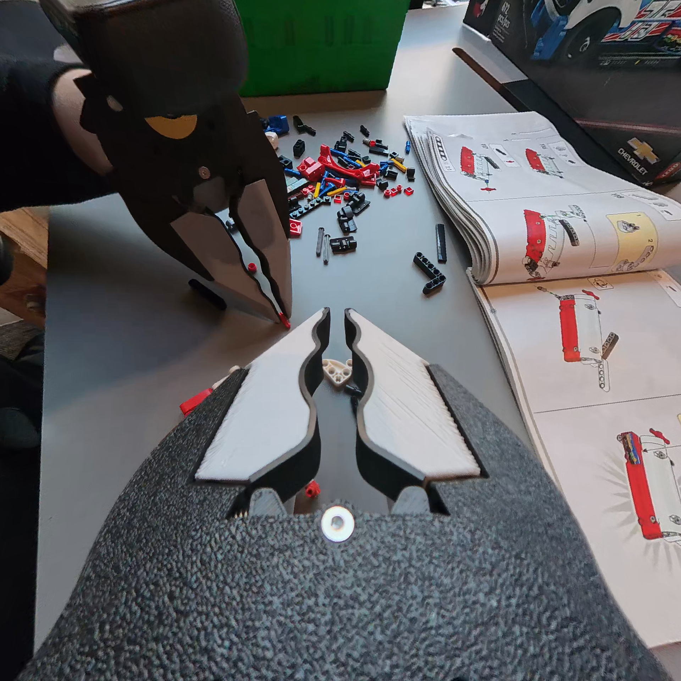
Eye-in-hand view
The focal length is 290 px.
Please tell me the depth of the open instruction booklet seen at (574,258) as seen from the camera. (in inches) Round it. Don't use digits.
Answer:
nine inches
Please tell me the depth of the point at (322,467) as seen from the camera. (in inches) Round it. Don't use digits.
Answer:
eight inches
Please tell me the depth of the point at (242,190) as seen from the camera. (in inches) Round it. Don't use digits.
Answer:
seven inches
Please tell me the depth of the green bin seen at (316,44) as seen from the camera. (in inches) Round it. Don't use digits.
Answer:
thirteen inches
